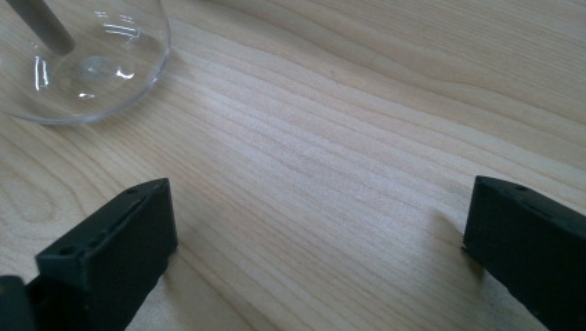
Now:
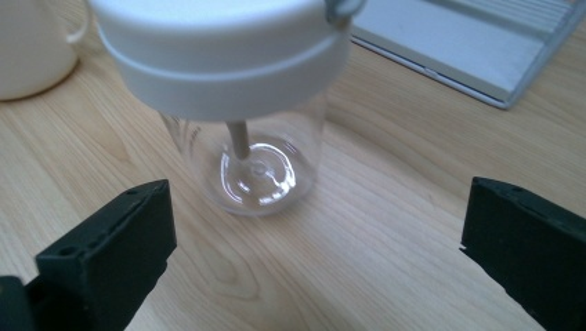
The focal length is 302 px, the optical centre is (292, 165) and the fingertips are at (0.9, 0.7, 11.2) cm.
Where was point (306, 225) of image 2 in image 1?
[159, 129]
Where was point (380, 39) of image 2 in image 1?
out of view
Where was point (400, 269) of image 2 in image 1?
[288, 166]
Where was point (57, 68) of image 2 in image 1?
out of view
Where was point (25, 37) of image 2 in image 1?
out of view
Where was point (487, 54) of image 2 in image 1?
out of view
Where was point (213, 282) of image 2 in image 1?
[17, 223]
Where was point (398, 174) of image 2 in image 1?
[291, 52]
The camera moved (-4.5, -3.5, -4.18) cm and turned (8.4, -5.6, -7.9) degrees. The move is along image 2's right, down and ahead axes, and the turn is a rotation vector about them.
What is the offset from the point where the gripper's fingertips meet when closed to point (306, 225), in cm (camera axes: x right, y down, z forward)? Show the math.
Match in image 1: (159, 129)
Lens distortion: small
With the camera's turn undone = (159, 129) rotated by (-8.4, 5.6, 7.9) degrees = (197, 159)
Shift in x = 197 - 306 = -109 px
Pixels from centre = 197 - 292 = -95 px
Depth = (focal length * move right - pixels from centre * move ahead) / shift = (302 * (-4.5) - (-95) * (-4.18)) / (-109) = (-1359 - 397.1) / (-109) = -1756.1 / (-109) = 16.1 cm
Right of the camera = (x - centre x) * depth / focal length = (306 - 292) * 16.1 / 302 = 0.7 cm
Down from the camera = (y - centre y) * depth / focal length = (225 - 165) * 16.1 / 302 = 3.2 cm
Offset = (right, down, depth) - fingertips = (0.7, 3.2, 16.1) - (0.9, 0.7, 11.2) = (-0.2, 2.5, 4.9) cm
Between the fingers? no
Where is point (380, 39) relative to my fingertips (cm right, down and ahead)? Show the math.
Match in image 1: out of view, so can't triangulate
Depth by eye ≈ 23.8 cm
Right of the camera = (x - centre x) * depth / focal length = (380 - 292) * 23.8 / 302 = 6.9 cm
Down from the camera = (y - centre y) * depth / focal length = (39 - 165) * 23.8 / 302 = -9.9 cm
Offset = (right, down, depth) - fingertips = (6.9, -9.9, 23.8) - (0.9, 0.7, 11.2) = (6.0, -10.6, 12.6) cm
Between the fingers? no
